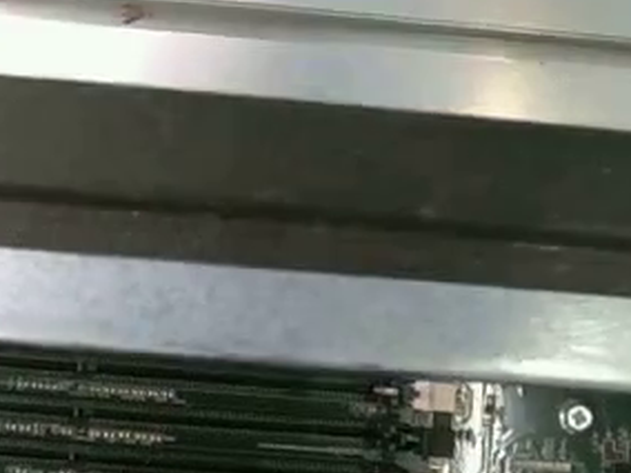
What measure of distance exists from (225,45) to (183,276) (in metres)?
0.19

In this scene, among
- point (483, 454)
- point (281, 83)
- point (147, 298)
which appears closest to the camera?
point (147, 298)

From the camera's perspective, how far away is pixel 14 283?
0.192ft

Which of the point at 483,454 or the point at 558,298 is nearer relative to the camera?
the point at 558,298

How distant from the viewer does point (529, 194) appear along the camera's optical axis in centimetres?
6.5

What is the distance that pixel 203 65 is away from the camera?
240 mm

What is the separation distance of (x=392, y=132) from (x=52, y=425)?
15.7 cm

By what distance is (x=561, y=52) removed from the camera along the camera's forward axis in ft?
0.86

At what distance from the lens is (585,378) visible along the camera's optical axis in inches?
2.59

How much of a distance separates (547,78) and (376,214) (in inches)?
8.18

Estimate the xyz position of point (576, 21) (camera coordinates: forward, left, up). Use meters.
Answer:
(0.262, -0.072, 0.060)

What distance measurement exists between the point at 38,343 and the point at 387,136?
0.093 ft

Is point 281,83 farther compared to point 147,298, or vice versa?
point 281,83

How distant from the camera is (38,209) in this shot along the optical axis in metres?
0.06

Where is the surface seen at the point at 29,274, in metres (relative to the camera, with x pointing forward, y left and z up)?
(0.059, 0.020, -0.003)

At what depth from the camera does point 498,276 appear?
65 mm

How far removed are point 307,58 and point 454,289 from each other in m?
0.19

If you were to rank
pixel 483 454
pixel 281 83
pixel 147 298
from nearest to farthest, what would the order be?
pixel 147 298 → pixel 483 454 → pixel 281 83

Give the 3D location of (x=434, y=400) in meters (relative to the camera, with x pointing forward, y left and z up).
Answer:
(0.199, -0.026, -0.036)

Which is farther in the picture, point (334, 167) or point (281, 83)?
point (281, 83)

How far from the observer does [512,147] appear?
6.5cm

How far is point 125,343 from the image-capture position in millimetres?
60
